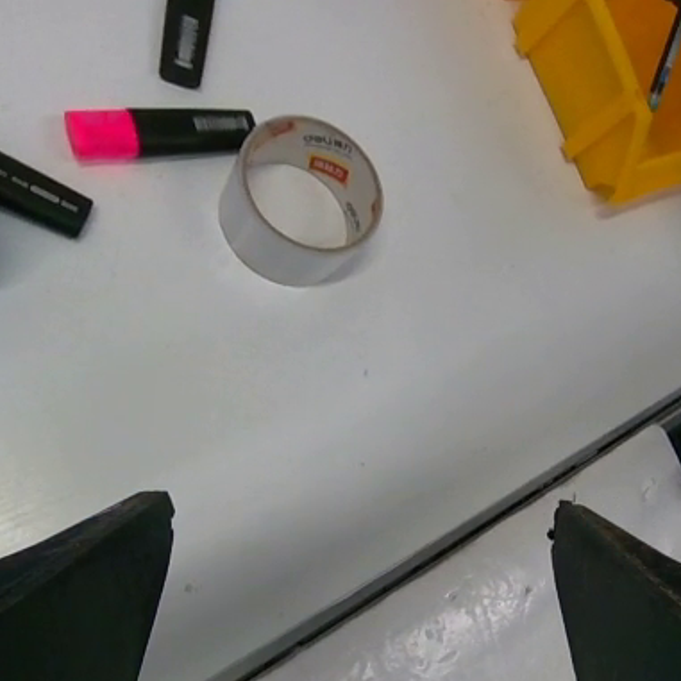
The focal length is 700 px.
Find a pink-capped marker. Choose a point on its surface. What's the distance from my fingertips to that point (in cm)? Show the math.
Where the fingertips would meet: pixel (357, 511), depth ≈ 14.9 cm
Pink-capped marker: pixel (113, 133), depth ≈ 37.0 cm
Forward = object depth − fingertip depth = 37.0 − 14.9 = 22.1 cm
Right of the fingertips ≈ -13.9 cm
Down from the fingertips ≈ -17.6 cm
Straight-line distance = √(forward² + right² + down²) = √(22.1² + (-13.9)² + (-17.6)²) = 31.5 cm
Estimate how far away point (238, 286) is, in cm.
40.3
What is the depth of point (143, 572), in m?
0.133
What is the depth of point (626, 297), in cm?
54.0
